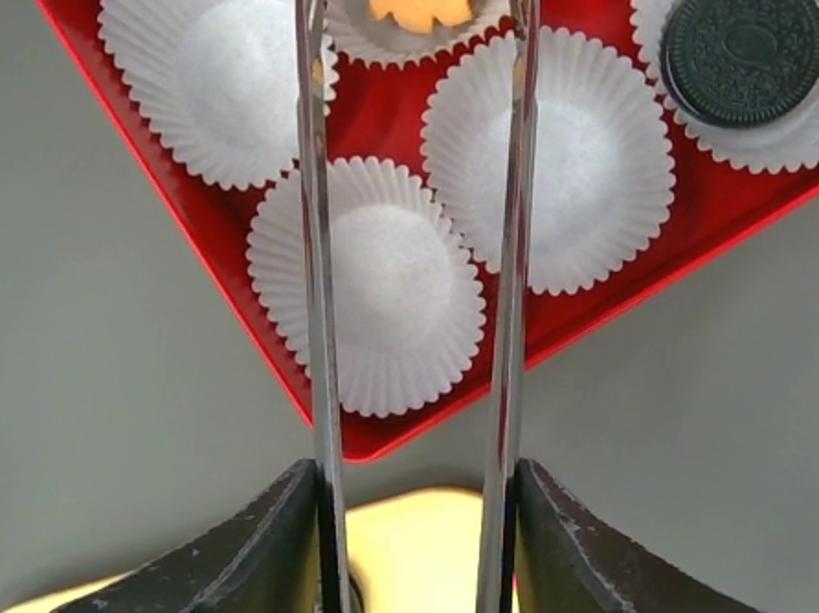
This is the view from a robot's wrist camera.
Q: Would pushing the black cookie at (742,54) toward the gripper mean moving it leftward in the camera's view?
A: yes
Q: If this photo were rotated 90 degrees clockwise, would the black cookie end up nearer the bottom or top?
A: bottom
